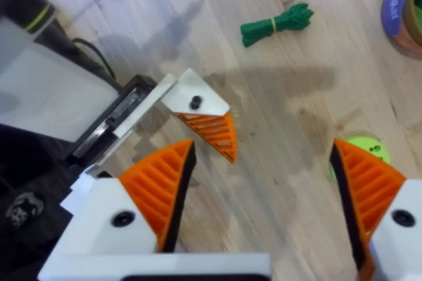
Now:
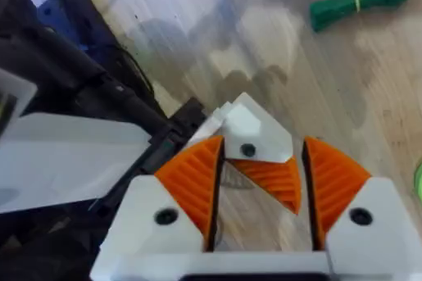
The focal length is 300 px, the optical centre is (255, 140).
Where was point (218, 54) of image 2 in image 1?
[168, 64]
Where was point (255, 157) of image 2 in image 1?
[199, 111]
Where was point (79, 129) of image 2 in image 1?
[72, 67]
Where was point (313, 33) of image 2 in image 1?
[244, 49]
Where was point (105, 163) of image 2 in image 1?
[85, 102]
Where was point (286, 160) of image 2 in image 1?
[224, 113]
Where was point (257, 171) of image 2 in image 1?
[201, 124]
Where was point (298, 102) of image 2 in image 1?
[235, 103]
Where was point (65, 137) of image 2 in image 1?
[64, 66]
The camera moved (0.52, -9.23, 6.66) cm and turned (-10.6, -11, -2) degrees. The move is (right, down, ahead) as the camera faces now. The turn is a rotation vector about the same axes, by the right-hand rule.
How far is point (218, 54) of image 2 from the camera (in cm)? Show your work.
Match in image 1: (168, 64)
Lens distortion: small
With the camera's turn undone = (168, 64) rotated by (10.6, 11, 2) degrees = (228, 3)
Shift in y = 3 − 54 = -51 px
Pixels from centre = 3 − 140 = -137 px
Depth = (focal length × move down − pixels from centre × move ahead) / shift = (300 × (-9.23) − (-137) × 6.66) / (-51) = (-2769 − (-912.42)) / (-51) = -1856.58 / (-51) = 36.4 cm
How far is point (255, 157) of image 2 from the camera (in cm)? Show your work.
Match in image 1: (199, 111)
Lens distortion: small
With the camera's turn undone = (199, 111) rotated by (10.6, 11, 2) degrees = (258, 53)
Shift in y = 53 − 157 = -104 px
Pixels from centre = 53 − 140 = -87 px
Depth = (focal length × move down − pixels from centre × move ahead) / shift = (300 × (-9.23) − (-87) × 6.66) / (-104) = (-2769 − (-579.42)) / (-104) = -2189.58 / (-104) = 21.1 cm
